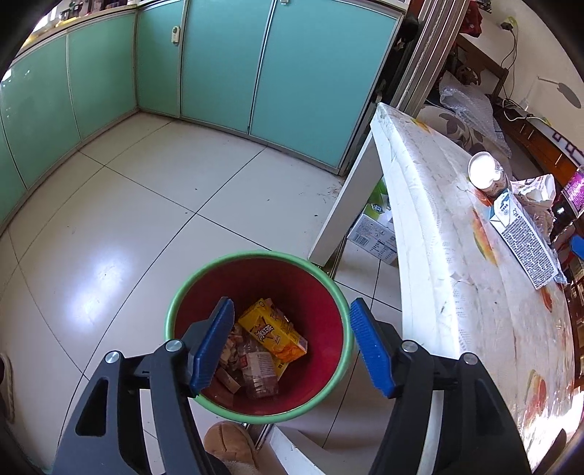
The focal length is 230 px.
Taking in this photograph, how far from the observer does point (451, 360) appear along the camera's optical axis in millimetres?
67

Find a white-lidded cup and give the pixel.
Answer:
[484, 171]

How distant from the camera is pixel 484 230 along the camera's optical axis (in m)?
0.154

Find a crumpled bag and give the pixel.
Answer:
(536, 190)

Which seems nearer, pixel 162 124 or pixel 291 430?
pixel 291 430

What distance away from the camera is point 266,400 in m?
0.327

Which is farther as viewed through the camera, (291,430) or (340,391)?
(340,391)

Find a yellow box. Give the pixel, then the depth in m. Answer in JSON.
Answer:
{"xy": [272, 331], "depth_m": 0.390}

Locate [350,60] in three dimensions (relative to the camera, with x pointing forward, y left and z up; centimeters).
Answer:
(52.6, -18.9, 60.3)

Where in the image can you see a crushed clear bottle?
[258,369]

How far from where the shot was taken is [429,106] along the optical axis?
540 millimetres

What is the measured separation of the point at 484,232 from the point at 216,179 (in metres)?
0.784

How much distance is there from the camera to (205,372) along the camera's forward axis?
67 millimetres

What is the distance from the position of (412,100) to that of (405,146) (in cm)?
34.4

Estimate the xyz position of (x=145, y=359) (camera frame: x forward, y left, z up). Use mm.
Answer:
(66, 58, -45)

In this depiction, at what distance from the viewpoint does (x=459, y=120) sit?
0.492 m

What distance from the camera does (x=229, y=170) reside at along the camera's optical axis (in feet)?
2.610

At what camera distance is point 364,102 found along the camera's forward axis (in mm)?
628

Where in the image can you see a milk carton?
(522, 241)

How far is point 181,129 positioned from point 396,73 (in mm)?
995

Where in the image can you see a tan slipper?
[229, 442]

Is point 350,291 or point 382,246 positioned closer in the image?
point 350,291

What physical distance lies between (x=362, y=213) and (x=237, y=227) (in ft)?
1.218
